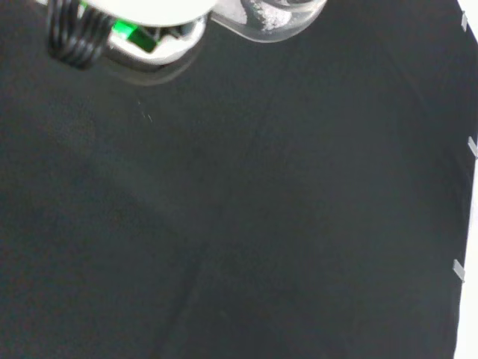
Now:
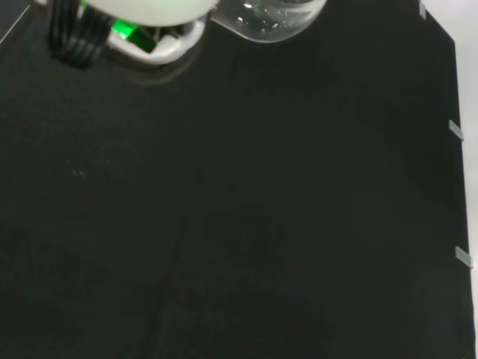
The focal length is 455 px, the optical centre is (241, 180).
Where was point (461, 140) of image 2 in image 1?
[475, 157]
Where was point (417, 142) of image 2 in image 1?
[439, 152]
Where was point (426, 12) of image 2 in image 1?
[467, 24]
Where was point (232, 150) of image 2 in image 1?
[282, 124]
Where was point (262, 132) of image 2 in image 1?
[311, 111]
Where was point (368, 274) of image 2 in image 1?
[379, 270]
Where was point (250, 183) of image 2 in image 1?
[293, 160]
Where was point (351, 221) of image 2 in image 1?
[372, 216]
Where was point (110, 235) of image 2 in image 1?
[164, 185]
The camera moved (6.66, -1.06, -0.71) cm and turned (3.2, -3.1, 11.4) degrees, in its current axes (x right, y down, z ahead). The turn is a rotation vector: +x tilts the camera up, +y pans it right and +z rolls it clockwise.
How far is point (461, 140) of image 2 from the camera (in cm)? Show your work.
Same point in image 1: (475, 157)
Lens distortion: small
Corrected for the turn = (475, 157) rotated by (-3.2, 3.1, -11.4) degrees = (499, 133)
Disparity in x = 499 - 461 = 38 px
Pixels from centre = 499 - 241 = 258 px
Depth = (focal length * move right - pixels from centre * move ahead) / disparity = (455 * 6.66 - 258 * (-0.71)) / 38 = (3030.3 - (-183.18)) / 38 = 3213.48 / 38 = 84.6 cm
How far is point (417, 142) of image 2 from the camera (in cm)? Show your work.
Same point in image 1: (439, 152)
Lens distortion: small
Corrected for the turn = (439, 152) rotated by (-3.2, 3.1, -11.4) degrees = (461, 135)
Disparity in x = 461 - 417 = 44 px
Pixels from centre = 461 - 241 = 220 px
Depth = (focal length * move right - pixels from centre * move ahead) / disparity = (455 * 6.66 - 220 * (-0.71)) / 44 = (3030.3 - (-156.2)) / 44 = 3186.5 / 44 = 72.4 cm
